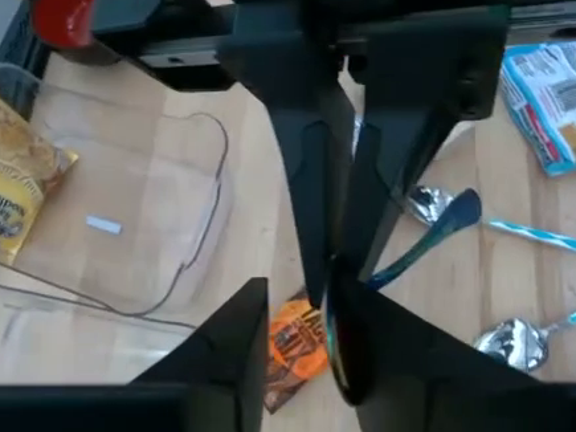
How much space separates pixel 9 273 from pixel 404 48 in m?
0.447

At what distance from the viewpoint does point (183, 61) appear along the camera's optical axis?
15.8 cm

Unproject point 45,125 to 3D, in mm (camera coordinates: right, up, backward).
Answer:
(-275, 103, -465)

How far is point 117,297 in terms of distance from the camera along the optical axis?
15.84 inches

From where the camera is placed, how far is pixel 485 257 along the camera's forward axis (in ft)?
1.308

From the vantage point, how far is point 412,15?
11.5 cm

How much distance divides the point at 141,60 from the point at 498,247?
35.6cm

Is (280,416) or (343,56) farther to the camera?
(280,416)

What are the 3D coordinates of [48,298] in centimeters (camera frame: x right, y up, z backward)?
(-23.6, -8.2, -40.5)

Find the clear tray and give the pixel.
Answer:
[134, 211]

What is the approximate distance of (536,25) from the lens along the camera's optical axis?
114 mm

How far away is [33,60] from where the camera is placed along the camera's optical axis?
478 mm

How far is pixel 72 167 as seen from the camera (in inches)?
17.62

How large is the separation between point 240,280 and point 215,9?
0.945 ft

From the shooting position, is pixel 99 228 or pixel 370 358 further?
pixel 99 228

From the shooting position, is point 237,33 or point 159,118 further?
point 159,118

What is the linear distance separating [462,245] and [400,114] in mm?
322

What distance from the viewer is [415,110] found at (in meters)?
0.112
